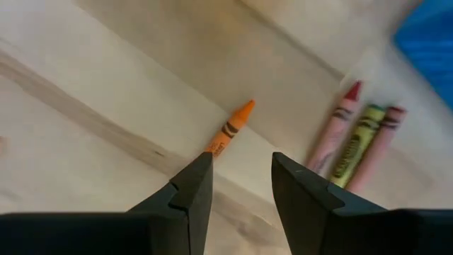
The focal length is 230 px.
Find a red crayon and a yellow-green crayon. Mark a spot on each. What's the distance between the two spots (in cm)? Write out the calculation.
Red crayon: pixel (328, 146), depth ≈ 14.0 cm
Yellow-green crayon: pixel (373, 115), depth ≈ 13.4 cm
Offset in the image plane ≈ 3.1 cm
Depth offset = 14.0 − 13.4 = 0.6 cm
Total distance = √(offset in the image plane² + depth offset²) = √(3.1² + 0.6²) = 3.2 cm
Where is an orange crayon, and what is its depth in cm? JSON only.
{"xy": [236, 121], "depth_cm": 13.2}
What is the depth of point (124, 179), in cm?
14.1
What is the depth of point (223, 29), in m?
0.126
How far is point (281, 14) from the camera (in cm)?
12.6
